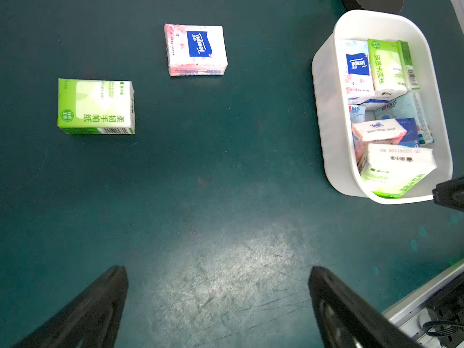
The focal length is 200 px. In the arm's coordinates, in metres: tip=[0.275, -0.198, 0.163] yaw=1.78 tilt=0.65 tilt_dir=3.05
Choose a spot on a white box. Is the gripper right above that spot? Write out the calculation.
White box: pixel (360, 24)
Going straight down, the gripper lands at: (193, 232)
Offset right in the image ~ 0.212 m
Offset up in the image ~ 0.252 m
Image right, in the arm's axes = (cos(yaw), sin(yaw)) = (cos(1.78), sin(1.78)) = (-0.208, 0.978)
Image up, in the arm's axes = (-sin(yaw), cos(yaw)) = (-0.978, -0.208)
Move = offset right * image right + offset up * image up = 0.212 * (-0.208, 0.978) + 0.252 * (-0.978, -0.208) = (-0.291, 0.155) m
New position = tip + move = (0.275, -0.198) + (-0.291, 0.155) = (-0.016, -0.043) m
Length of the move = sqrt((-0.291)**2 + 0.155**2) = 0.330 m
Lined up (within 0.02 m)? 0.330 >= 0.02, so no
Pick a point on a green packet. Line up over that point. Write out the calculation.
Green packet: pixel (95, 104)
Going straight down, the gripper lands at: (193, 232)
Offset right in the image ~ -0.109 m
Offset up in the image ~ 0.132 m
Image right, in the arm's axes = (cos(yaw), sin(yaw)) = (cos(1.78), sin(1.78)) = (-0.208, 0.978)
Image up, in the arm's axes = (-sin(yaw), cos(yaw)) = (-0.978, -0.208)
Move = offset right * image right + offset up * image up = -0.109 * (-0.208, 0.978) + 0.132 * (-0.978, -0.208) = (-0.106, -0.134) m
New position = tip + move = (0.275, -0.198) + (-0.106, -0.134) = (0.169, -0.332) m
Length of the move = sqrt((-0.106)**2 + (-0.134)**2) = 0.171 m
Already lined up (within 0.02 m)? 0.171 >= 0.02, so no
